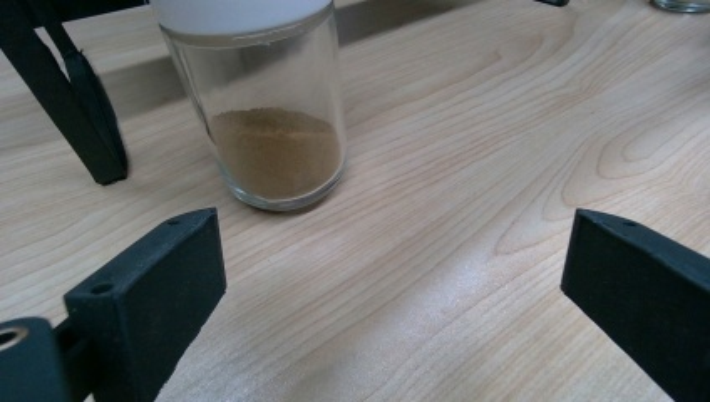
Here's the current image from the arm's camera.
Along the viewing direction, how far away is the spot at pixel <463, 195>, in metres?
0.137 metres
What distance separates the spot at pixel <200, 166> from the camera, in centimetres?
14.9 centimetres
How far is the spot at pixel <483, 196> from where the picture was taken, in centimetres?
13.6 centimetres
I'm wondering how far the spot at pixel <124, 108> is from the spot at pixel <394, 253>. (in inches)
6.3 inches
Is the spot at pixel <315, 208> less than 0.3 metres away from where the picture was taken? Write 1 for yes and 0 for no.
1
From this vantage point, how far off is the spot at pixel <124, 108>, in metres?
0.184 metres
